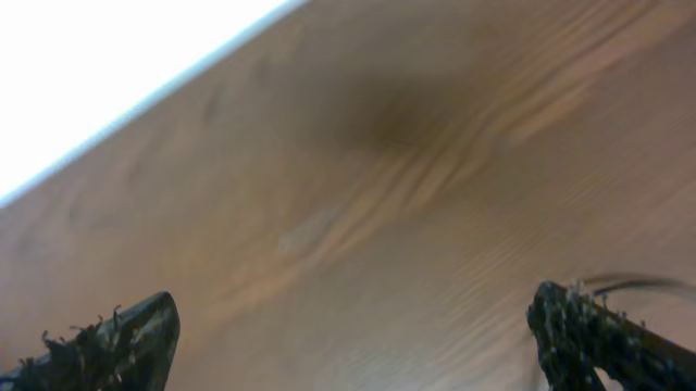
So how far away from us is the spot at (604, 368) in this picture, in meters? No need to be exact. Around 0.07 meters
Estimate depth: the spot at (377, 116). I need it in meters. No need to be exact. Around 0.41 meters
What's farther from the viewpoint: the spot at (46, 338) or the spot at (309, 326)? The spot at (46, 338)
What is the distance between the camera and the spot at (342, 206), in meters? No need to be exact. Around 0.39 meters
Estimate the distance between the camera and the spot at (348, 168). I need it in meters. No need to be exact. Around 0.40 meters
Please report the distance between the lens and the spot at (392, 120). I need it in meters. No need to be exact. Around 0.41 meters
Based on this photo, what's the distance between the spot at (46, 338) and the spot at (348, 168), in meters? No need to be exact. Around 0.44 meters
